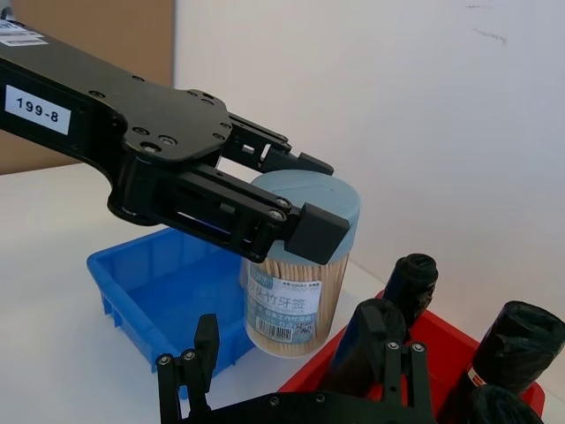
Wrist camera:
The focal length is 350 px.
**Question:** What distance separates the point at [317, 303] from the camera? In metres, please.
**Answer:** 0.154 m.

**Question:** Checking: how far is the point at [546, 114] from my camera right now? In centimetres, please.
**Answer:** Roughly 35.3 cm from the viewpoint.

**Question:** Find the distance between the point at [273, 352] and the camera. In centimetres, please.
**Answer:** It's roughly 17.0 cm from the lens.

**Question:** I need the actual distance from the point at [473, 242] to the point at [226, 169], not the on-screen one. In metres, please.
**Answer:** Just about 0.481 m.

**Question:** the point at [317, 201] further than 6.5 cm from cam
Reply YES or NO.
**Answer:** YES.

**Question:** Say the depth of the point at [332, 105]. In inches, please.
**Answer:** 20.5 in from the camera.

